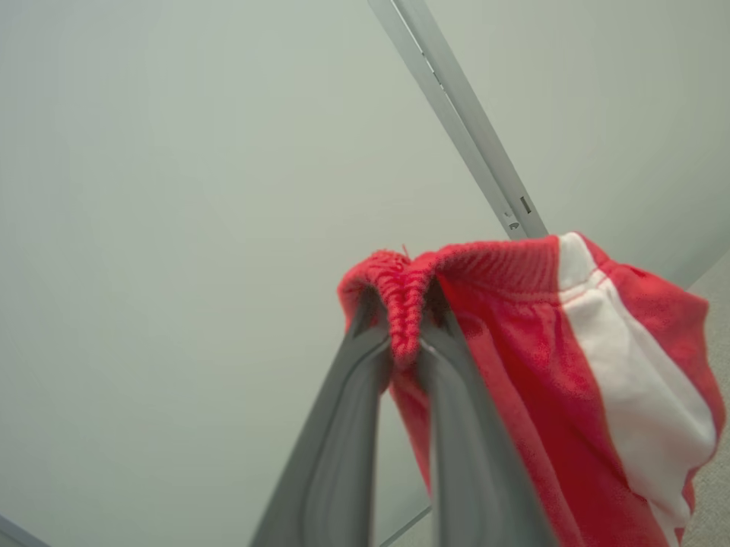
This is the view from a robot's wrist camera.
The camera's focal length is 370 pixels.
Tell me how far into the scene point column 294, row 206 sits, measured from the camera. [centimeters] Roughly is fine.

45

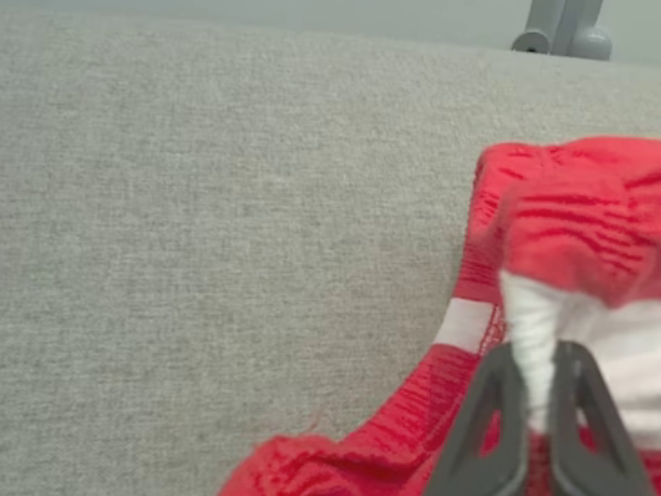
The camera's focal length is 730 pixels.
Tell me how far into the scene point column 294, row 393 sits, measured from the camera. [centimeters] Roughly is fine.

19

